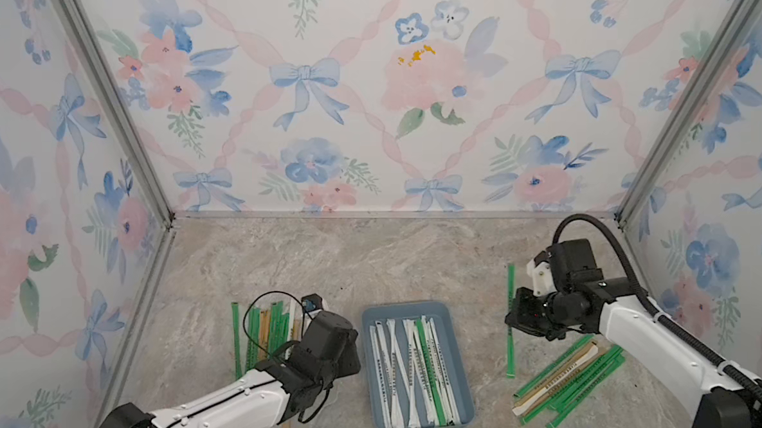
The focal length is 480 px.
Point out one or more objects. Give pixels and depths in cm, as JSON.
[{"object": "green wrapped straw in tray", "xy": [420, 326], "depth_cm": 102.0}, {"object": "white printed straw tray", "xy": [453, 417], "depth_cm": 89.7}]
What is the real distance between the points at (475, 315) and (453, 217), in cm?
31.0
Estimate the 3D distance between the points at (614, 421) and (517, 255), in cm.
42.1
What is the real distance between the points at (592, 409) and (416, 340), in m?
0.358
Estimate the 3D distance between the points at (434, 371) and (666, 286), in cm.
59.8
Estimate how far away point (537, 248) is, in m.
1.175
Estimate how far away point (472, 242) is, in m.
1.187
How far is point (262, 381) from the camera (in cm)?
61.3
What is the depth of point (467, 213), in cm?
127.7
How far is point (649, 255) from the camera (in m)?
1.198
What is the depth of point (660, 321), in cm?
57.1
